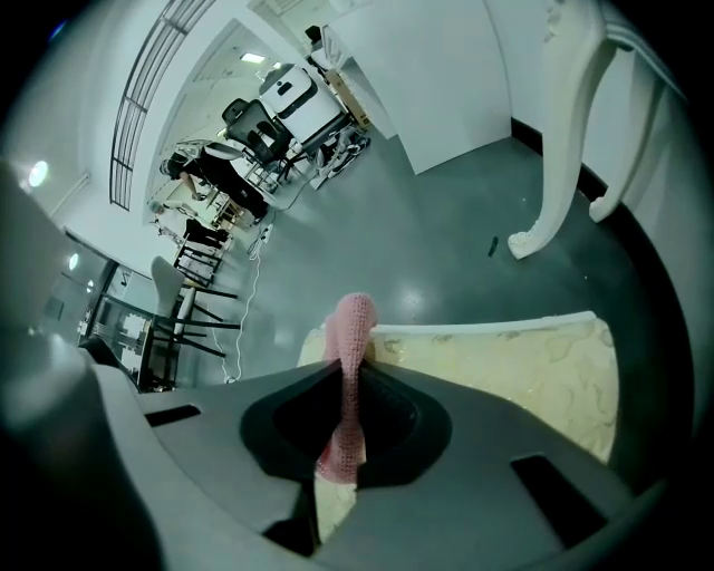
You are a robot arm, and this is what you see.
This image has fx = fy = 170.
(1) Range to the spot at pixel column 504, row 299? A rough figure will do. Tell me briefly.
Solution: Close to 38 cm.
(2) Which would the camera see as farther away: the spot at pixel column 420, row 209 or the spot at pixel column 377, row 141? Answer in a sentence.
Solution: That's the spot at pixel column 377, row 141.
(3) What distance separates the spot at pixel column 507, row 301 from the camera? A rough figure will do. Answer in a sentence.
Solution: The depth is 37 cm.
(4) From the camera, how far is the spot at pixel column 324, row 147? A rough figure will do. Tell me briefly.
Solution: Estimated at 135 cm.
